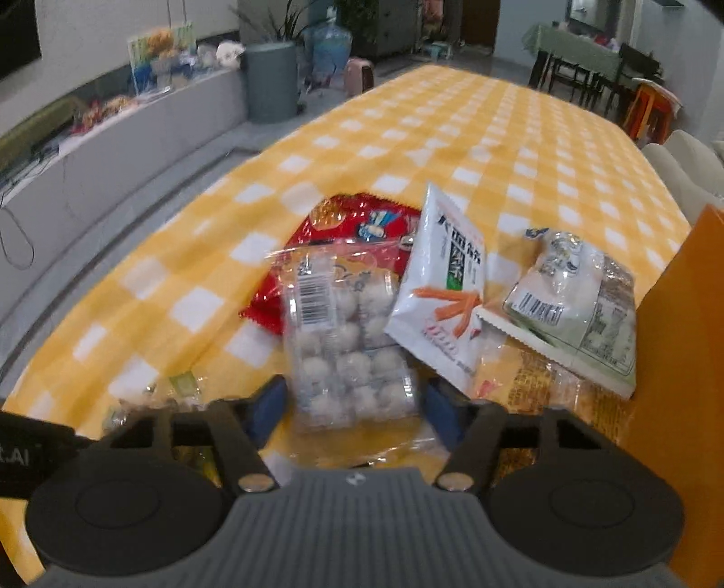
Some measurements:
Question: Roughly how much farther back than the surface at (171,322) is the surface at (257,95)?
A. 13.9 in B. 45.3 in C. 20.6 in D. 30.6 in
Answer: B

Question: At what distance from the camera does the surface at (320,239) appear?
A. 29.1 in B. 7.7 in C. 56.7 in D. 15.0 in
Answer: B

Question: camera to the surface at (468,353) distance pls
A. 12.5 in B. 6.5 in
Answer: B

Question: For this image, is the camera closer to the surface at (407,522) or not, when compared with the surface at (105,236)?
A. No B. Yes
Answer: B

